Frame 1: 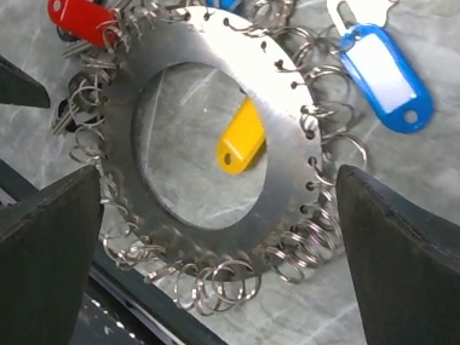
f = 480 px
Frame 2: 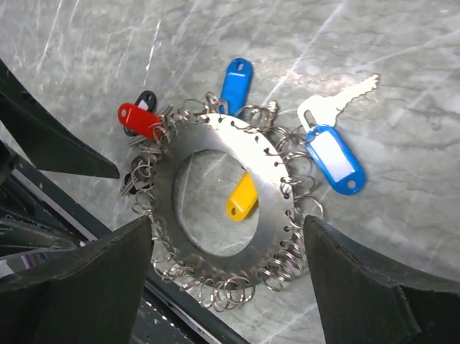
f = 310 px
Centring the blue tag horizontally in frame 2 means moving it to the left.
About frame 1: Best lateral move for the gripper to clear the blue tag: left.
